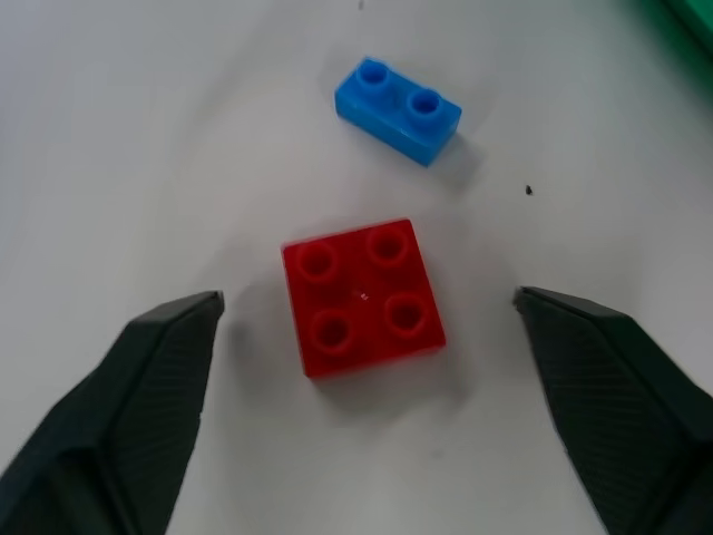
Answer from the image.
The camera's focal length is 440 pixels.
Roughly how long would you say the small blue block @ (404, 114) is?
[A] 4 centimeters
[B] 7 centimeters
A
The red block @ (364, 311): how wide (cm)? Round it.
3 centimeters.
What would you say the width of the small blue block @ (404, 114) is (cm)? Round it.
2 centimeters.
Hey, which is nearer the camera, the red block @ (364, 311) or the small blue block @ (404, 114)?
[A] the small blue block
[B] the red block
B
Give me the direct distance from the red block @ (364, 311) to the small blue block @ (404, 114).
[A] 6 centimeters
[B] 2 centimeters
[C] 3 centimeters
A
